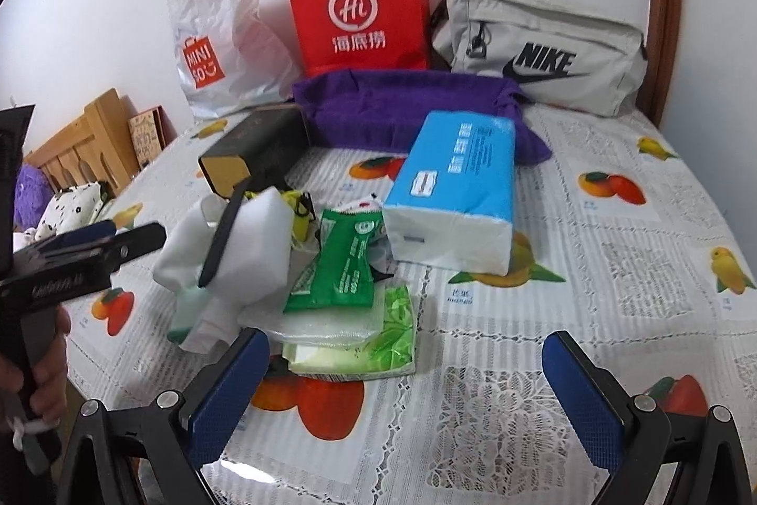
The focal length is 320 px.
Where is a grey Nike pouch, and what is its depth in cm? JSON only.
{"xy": [569, 58], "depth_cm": 39.2}
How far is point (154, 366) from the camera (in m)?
0.187
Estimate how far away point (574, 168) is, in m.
0.325
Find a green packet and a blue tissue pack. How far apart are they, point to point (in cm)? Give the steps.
Green packet: at (339, 278), depth ≈ 20.1 cm
Blue tissue pack: at (449, 200), depth ≈ 20.9 cm
Gap in the image plane ≈ 8.7 cm
Depth gap = 20.9 − 20.1 = 0.8 cm
Distance = √(gap in the image plane² + depth gap²) = √(8.7² + 0.8²) = 8.7 cm
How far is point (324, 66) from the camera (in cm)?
52.6
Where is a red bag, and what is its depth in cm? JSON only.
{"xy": [359, 0], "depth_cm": 42.7}
